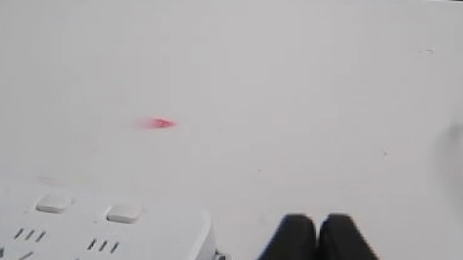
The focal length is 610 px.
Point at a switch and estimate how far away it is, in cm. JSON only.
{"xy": [123, 213], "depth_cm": 34.3}
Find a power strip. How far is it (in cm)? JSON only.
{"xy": [24, 246], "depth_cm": 32.2}
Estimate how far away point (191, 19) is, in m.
0.636
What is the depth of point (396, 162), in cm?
43.7
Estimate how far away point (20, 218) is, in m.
0.340
